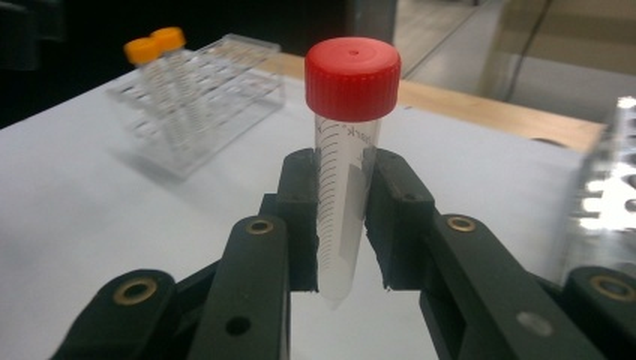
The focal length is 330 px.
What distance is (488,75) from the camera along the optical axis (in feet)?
4.69

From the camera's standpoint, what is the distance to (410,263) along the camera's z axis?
8.0 cm

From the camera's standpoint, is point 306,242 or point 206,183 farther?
point 206,183

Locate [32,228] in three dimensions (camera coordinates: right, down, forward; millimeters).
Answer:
(-239, 41, 272)

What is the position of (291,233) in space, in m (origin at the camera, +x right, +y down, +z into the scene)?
(-0.006, 0.013, 0.078)

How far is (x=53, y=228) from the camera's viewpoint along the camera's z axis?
271mm

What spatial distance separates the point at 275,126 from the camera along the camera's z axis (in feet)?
1.20

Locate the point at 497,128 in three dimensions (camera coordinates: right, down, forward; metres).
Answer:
(0.210, -0.060, 0.380)

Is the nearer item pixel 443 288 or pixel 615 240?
pixel 443 288

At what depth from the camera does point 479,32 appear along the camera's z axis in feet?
7.79

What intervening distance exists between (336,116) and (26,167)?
1.325 feet

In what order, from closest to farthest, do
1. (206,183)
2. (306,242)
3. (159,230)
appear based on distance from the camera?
(306,242), (159,230), (206,183)

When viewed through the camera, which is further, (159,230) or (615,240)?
(159,230)

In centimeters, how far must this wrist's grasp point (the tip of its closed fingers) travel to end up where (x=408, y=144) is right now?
23.8

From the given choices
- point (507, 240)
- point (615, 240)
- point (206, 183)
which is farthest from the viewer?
point (206, 183)

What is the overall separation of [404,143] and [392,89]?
0.915ft

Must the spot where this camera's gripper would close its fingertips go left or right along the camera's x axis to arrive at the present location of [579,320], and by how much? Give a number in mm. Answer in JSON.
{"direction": "right", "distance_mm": 37}

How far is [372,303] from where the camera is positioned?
0.21m

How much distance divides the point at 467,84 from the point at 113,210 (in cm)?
189.8

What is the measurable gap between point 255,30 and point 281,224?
1.50m

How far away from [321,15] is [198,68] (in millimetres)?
1215

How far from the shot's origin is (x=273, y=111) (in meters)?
0.39

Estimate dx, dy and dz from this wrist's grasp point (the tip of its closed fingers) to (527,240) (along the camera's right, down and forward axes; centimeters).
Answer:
(14.7, 3.9, 12.9)

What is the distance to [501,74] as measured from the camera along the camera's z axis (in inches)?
53.58

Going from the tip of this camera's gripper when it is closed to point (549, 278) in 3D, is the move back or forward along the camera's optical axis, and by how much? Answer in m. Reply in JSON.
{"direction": "forward", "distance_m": 0.105}

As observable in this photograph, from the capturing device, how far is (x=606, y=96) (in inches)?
64.40

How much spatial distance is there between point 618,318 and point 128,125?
14.07 inches
